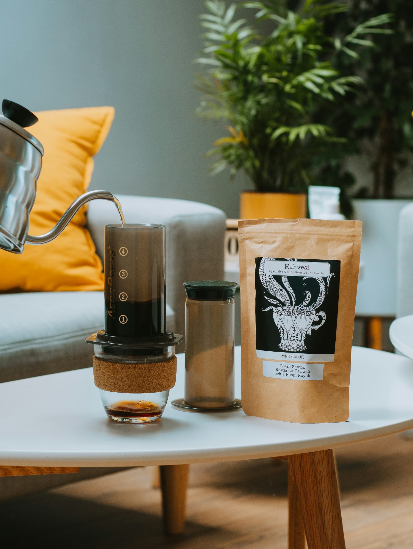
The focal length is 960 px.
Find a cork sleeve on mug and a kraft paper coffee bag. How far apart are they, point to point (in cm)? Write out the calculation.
Cork sleeve on mug: at (135, 376), depth ≈ 100.4 cm
Kraft paper coffee bag: at (298, 316), depth ≈ 101.5 cm
Gap in the image plane ≈ 18.4 cm
Depth gap = 101.5 - 100.4 = 1.1 cm
Total distance = sqrt(gap in the image plane^2 + depth gap^2) = sqrt(18.4^2 + 1.1^2) = 18.4 cm
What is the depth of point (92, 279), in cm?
188.4
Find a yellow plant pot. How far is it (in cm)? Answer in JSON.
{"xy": [272, 205], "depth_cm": 256.8}
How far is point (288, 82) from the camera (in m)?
2.679
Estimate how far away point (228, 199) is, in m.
3.376
